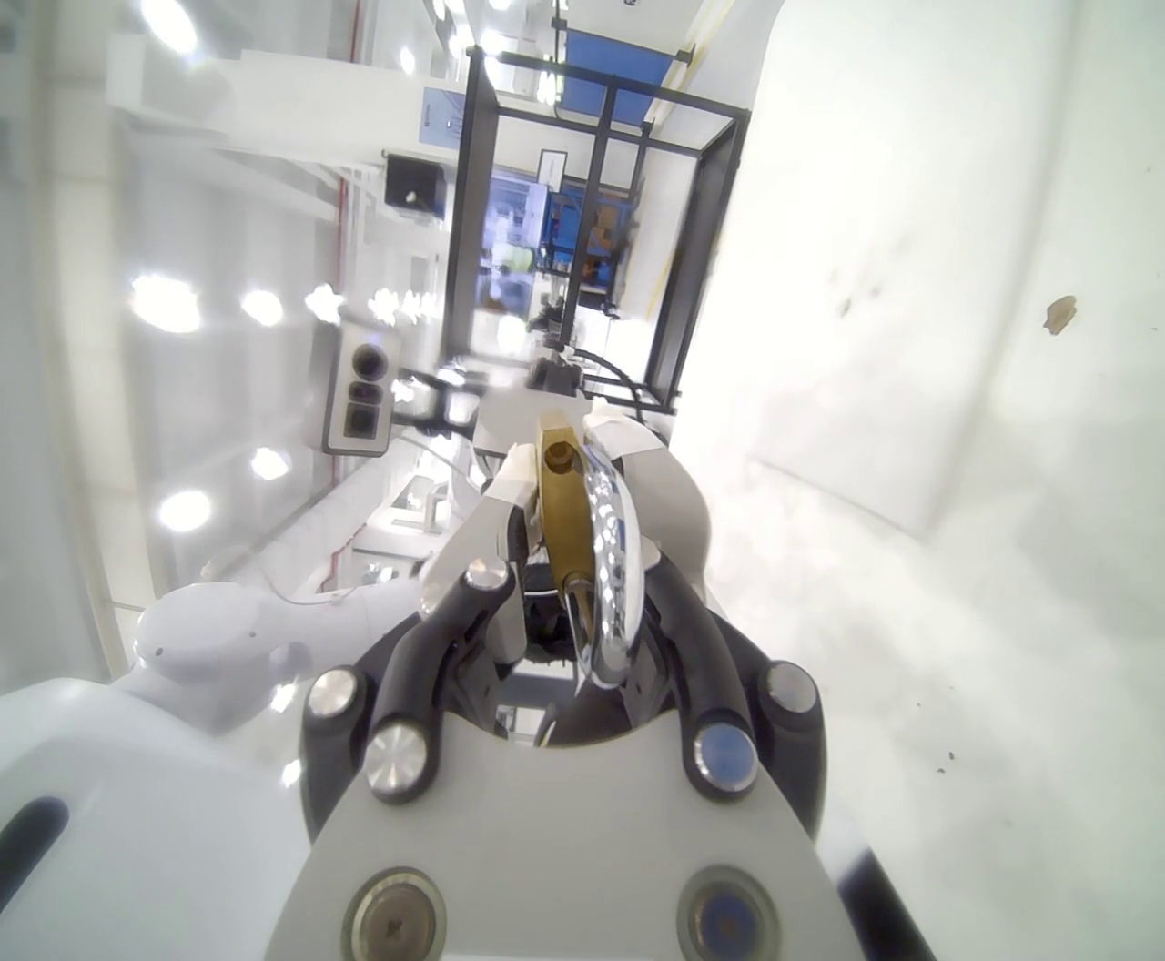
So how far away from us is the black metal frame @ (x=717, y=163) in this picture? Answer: 47.8 inches
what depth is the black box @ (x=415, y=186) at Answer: 148.5 inches
